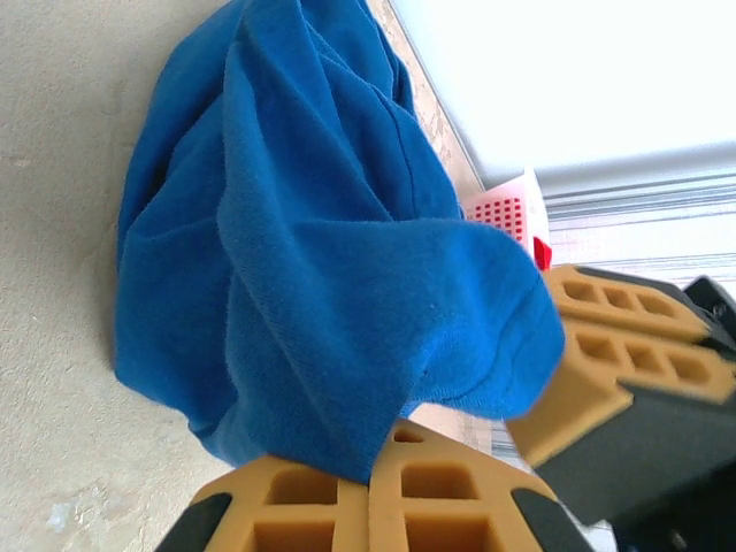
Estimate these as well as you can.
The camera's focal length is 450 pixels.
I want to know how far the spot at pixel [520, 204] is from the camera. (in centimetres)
The depth is 57.4 cm.
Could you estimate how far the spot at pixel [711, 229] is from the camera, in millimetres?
Its depth is about 773 mm.
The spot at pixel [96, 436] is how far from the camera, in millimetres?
The camera is 165 mm from the spot at pixel [96, 436].
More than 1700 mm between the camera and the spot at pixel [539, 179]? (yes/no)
No.
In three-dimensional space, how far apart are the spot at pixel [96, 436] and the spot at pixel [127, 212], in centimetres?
8.5 cm or so.
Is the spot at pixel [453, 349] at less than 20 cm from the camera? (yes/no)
Yes.
